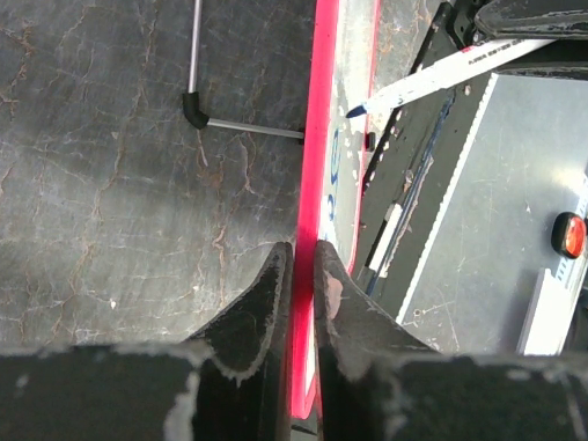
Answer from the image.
If you cut the picture in two and binned the half with the marker at (480,58), which half, left or right, did you bin? Return JSON. Answer: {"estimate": "right"}
Moving the marker at (480,58) which way, left or right, would make it more off-centre in the picture? Return JSON. Answer: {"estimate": "right"}
